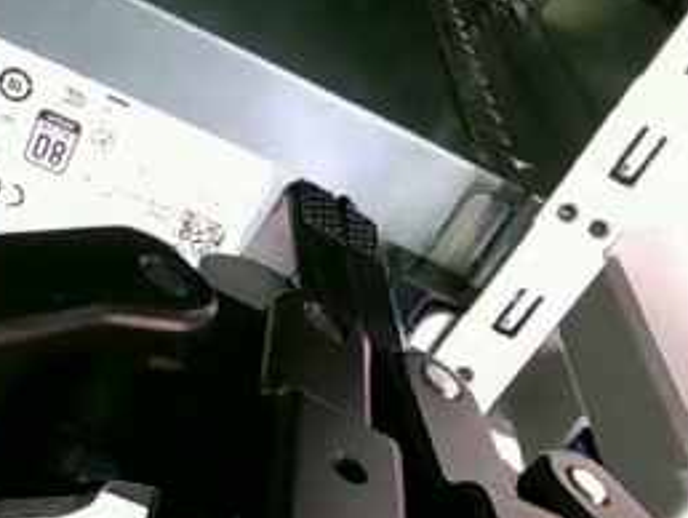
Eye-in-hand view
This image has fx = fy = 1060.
The scene depth at the surface at (x=100, y=92) is 200 mm.
Measured from the camera, the surface at (x=281, y=500) is 85 mm away.
The range from the camera to the surface at (x=364, y=380) is 117 mm.
The surface at (x=273, y=145) and the surface at (x=481, y=388) sit about 65 mm from each other.
The vector from the surface at (x=281, y=500) to the surface at (x=364, y=380) has a length of 34 mm.
